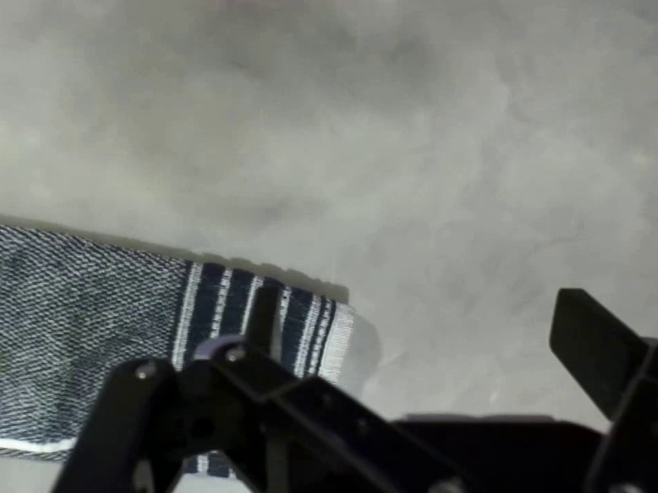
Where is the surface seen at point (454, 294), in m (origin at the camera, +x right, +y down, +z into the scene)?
(0.088, 0.034, 0.351)

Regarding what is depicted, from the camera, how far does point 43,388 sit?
0.974 feet

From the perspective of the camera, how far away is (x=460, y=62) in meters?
0.33

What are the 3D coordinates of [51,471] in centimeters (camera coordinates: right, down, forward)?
(-18.1, 14.7, 32.7)

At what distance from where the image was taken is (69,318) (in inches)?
11.53

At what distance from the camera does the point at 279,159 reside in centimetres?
31.9

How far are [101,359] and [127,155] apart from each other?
12.5 centimetres

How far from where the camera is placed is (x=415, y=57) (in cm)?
32.1

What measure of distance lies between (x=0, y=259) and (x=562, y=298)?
0.29m

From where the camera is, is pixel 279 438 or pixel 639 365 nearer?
pixel 279 438

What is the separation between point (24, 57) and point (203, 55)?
0.10m

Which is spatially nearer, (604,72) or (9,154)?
(9,154)

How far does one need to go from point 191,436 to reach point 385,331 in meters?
0.25

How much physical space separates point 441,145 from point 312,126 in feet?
0.28

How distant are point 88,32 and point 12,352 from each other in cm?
19.4

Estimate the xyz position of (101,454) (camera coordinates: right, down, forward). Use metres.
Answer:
(-0.038, 0.034, 0.083)

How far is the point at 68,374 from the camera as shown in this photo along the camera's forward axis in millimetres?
296

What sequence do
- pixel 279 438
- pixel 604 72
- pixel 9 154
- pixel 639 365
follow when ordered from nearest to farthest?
pixel 279 438, pixel 639 365, pixel 9 154, pixel 604 72

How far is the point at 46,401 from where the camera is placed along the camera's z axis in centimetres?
29.8

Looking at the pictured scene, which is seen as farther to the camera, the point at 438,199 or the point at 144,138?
the point at 438,199

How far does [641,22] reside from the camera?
341mm

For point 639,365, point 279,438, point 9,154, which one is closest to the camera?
point 279,438

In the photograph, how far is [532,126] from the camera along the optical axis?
0.34 meters
